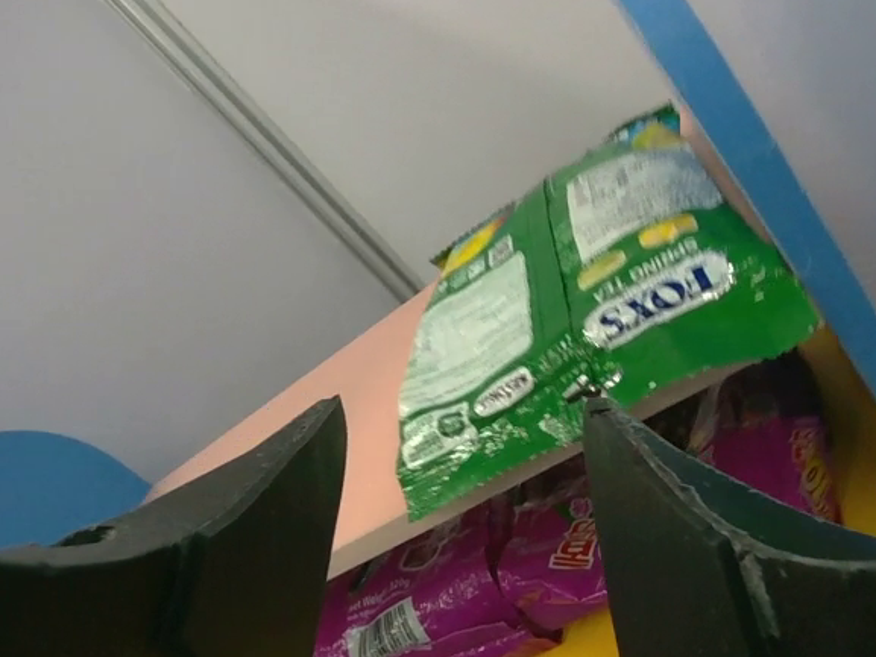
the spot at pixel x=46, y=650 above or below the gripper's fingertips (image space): Below.
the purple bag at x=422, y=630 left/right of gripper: Left.
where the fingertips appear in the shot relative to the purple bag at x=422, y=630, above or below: Above.
